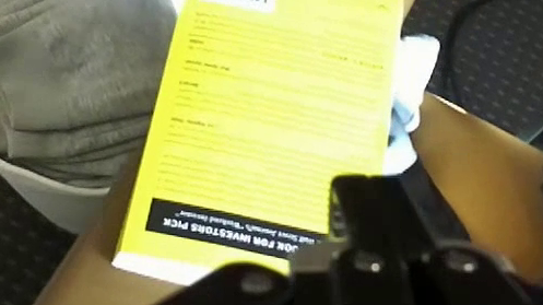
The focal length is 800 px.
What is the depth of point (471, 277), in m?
0.12
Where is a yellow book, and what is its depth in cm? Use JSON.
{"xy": [271, 115], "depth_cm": 46.9}
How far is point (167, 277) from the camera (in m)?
0.45
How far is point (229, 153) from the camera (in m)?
0.46
